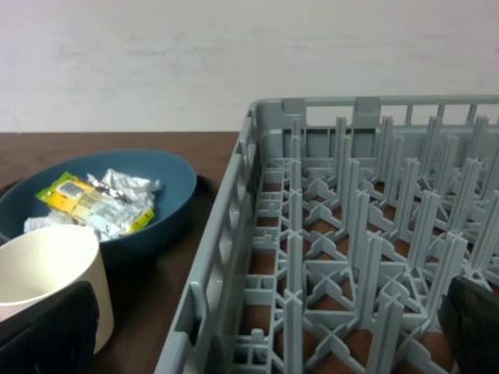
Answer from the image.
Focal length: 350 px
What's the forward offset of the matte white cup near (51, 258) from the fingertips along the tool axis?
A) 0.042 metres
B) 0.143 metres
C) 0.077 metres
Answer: B)
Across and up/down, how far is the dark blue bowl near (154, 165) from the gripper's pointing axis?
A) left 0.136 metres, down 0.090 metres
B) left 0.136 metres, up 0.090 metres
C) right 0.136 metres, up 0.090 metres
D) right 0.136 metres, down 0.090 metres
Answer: A)
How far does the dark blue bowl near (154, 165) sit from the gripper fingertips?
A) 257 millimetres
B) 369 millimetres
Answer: B)
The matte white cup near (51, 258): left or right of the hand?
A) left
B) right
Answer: A)
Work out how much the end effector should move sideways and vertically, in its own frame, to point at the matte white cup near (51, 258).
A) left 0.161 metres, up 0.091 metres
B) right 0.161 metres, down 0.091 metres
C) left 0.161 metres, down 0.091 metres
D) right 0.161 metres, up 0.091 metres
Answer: C)
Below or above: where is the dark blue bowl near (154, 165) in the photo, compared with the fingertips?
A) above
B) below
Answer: A)
